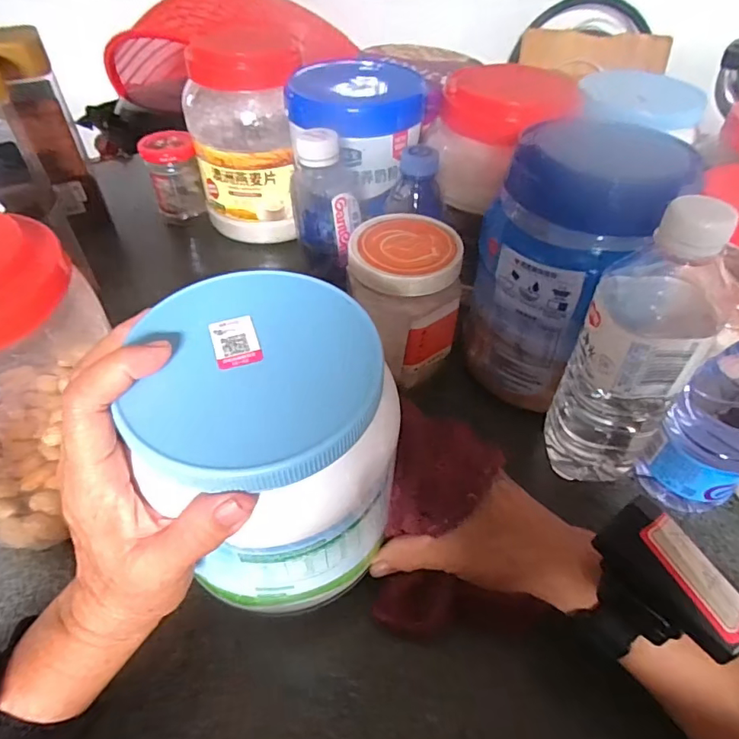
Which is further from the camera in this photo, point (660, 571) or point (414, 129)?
point (414, 129)

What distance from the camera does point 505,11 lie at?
1440mm

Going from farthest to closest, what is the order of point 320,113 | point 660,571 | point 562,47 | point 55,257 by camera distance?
point 562,47 > point 320,113 > point 55,257 > point 660,571

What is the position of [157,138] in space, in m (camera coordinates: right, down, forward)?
(-0.242, -0.264, 0.576)

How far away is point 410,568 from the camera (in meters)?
0.31

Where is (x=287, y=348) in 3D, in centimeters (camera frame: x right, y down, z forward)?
(-3.9, -1.0, 24.0)

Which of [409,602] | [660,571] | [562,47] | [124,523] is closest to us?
[124,523]

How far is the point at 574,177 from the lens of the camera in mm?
332

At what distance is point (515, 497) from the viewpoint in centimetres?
30.5

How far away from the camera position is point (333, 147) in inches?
14.96

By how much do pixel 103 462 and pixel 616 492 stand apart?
34.5 cm

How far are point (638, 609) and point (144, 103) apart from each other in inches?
40.87

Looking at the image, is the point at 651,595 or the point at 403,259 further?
the point at 403,259

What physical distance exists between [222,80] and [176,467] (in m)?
0.45

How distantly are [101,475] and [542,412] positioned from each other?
31.8 centimetres

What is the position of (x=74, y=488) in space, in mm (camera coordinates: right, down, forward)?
(-122, 49, 208)

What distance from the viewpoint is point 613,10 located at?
3.298 ft

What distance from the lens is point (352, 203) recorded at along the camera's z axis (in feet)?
1.32

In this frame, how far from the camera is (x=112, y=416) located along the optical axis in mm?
211

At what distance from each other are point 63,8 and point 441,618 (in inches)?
52.31

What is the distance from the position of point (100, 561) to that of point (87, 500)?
28 mm

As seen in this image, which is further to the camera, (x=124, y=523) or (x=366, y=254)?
(x=366, y=254)

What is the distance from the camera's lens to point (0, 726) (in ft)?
0.74
